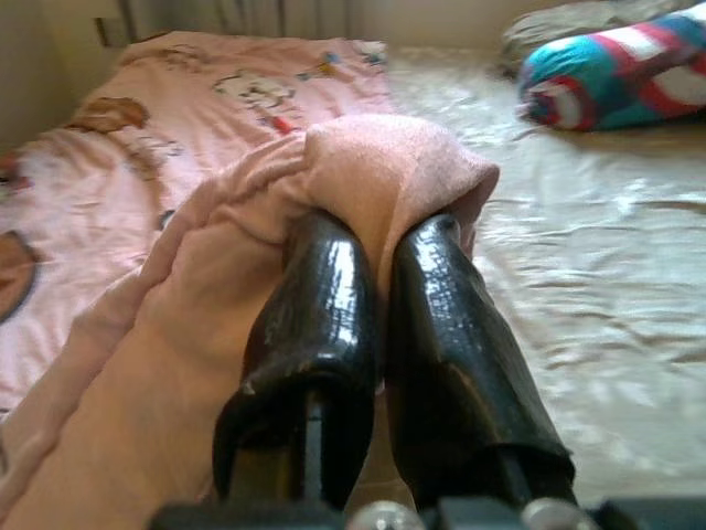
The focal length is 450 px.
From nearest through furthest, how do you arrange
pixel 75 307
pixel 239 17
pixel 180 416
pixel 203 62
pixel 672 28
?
pixel 180 416 < pixel 75 307 < pixel 672 28 < pixel 203 62 < pixel 239 17

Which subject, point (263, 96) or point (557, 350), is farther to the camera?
point (263, 96)

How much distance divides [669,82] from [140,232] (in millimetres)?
1076

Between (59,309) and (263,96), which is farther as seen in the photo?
(263,96)

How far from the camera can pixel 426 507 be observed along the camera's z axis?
70mm

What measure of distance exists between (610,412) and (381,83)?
90.9 cm

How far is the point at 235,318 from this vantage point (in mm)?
112

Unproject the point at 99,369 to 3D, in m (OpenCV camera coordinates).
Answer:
(-0.076, 0.033, 0.133)

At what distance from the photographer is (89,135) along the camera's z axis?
0.83 meters

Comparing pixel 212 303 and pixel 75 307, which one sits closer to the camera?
pixel 212 303

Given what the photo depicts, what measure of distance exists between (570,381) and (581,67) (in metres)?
0.72

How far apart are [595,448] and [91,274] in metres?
0.61

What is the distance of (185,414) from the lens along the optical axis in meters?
0.11

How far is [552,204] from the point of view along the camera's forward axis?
78.7 centimetres

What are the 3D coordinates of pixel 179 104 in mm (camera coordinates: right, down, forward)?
(-364, -336, 942)

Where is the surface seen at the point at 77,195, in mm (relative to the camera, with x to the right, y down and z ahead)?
(-418, -101, 678)

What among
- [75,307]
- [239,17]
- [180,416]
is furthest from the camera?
[239,17]

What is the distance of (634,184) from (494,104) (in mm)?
400

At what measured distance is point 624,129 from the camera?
39.94 inches

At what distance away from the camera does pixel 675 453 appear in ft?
1.47

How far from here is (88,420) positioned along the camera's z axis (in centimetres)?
12.4

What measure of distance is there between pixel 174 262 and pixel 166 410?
38 millimetres

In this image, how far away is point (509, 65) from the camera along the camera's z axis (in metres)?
1.22
